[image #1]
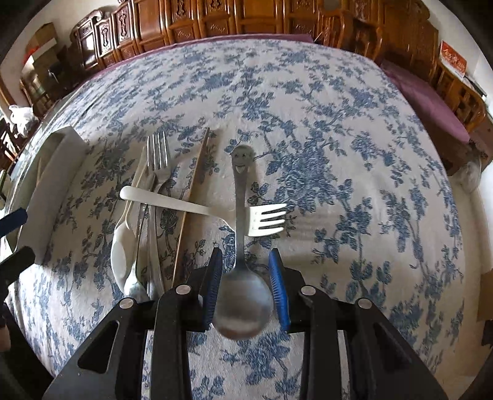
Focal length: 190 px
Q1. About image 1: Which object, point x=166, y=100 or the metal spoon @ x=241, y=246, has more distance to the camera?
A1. point x=166, y=100

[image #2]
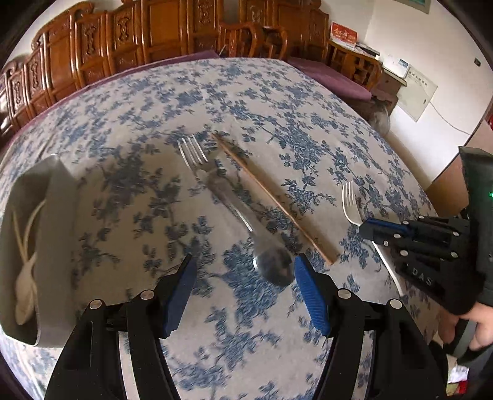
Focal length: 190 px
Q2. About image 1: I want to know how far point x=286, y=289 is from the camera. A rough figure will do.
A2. 8cm

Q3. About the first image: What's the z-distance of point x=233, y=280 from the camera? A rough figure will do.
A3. 12cm

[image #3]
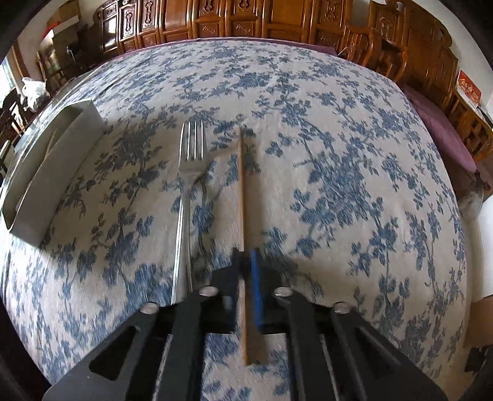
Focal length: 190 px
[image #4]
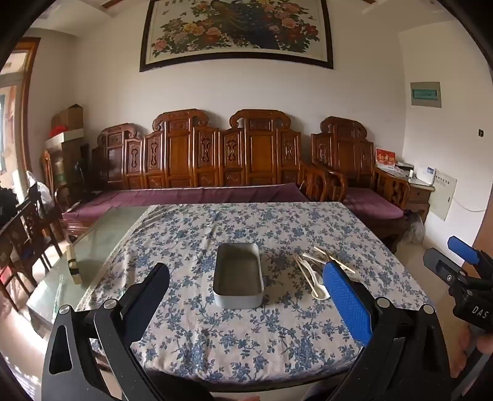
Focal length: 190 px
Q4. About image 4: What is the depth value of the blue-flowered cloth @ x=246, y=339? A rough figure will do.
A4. 34cm

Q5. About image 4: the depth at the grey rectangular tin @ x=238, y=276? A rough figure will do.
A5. 53cm

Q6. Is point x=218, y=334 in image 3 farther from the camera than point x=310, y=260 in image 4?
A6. no

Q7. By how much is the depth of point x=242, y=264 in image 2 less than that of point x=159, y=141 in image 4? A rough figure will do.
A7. 134cm

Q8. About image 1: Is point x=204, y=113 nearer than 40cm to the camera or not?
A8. yes

